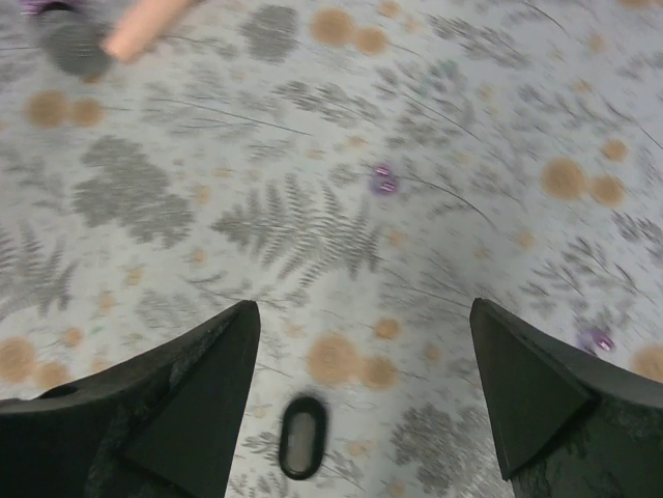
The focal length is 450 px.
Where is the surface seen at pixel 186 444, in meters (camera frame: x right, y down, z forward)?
(-0.029, 0.040, 0.093)

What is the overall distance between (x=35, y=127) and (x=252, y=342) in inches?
16.96

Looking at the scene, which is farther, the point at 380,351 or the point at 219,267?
the point at 219,267

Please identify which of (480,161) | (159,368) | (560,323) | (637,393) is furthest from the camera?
(480,161)

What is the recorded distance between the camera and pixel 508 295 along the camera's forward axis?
1.260ft

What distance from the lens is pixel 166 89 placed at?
44.5 centimetres

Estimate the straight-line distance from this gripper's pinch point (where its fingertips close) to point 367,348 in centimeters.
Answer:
25.3

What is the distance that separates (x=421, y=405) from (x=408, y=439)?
0.031 meters

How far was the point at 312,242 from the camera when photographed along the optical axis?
0.410 metres

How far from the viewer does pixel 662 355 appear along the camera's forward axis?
0.362 meters

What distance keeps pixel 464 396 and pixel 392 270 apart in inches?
4.97

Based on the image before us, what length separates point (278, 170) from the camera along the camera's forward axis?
422mm

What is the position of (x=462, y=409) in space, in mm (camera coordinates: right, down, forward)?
(113, 138, 376)

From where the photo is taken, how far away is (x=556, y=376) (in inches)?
3.14

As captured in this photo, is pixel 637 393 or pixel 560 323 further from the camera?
pixel 560 323

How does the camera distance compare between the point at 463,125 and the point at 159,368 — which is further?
the point at 463,125

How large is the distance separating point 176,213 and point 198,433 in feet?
1.166

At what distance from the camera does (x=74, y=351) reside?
0.421m

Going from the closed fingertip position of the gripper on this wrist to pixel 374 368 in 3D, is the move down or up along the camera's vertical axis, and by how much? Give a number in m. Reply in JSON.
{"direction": "down", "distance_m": 0.085}

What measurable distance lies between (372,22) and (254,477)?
431mm

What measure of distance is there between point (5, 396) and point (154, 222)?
0.204 metres

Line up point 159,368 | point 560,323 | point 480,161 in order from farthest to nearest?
point 480,161 > point 560,323 > point 159,368

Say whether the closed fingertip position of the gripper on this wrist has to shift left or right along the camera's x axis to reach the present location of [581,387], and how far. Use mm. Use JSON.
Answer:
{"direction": "right", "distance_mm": 32}

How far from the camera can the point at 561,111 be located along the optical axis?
0.400 metres

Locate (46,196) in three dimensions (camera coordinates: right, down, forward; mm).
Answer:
(-269, -49, 444)

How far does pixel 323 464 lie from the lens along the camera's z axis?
0.383m

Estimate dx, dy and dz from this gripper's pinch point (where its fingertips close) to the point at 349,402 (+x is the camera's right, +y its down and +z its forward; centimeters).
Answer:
(0.5, 11.3, 23.9)
